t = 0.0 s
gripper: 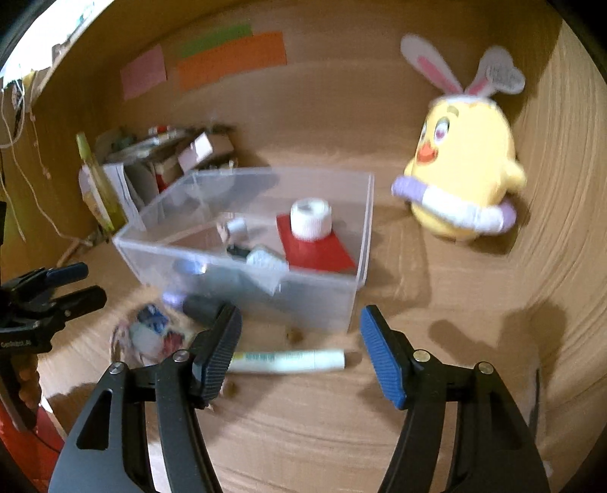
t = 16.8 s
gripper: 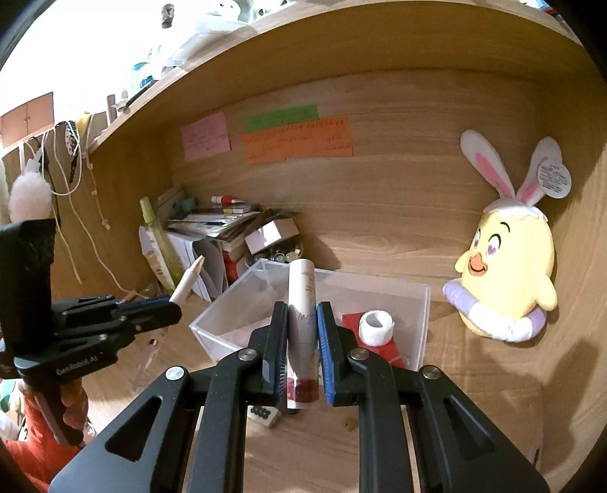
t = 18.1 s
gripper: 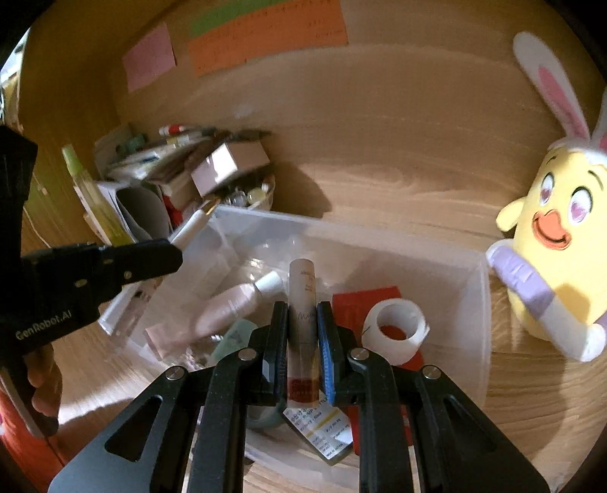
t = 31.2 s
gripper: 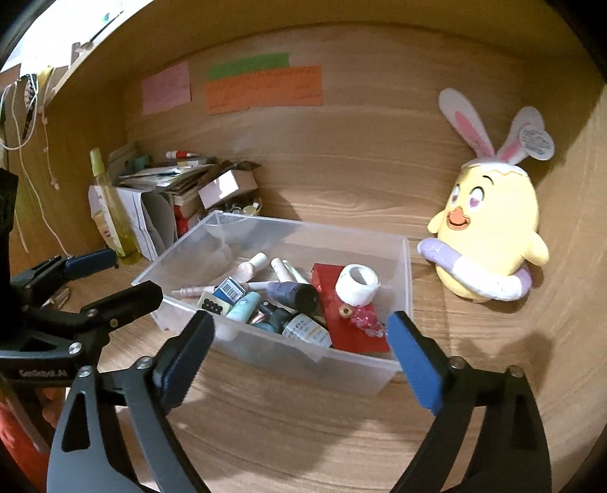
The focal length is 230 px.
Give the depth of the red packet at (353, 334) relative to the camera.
19.0 centimeters
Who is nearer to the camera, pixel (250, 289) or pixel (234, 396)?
pixel (234, 396)
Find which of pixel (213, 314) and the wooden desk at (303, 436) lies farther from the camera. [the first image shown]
pixel (213, 314)
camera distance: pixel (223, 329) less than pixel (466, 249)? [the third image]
no
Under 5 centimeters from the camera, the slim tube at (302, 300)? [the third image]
no
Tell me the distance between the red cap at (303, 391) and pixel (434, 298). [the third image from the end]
32.4 centimeters
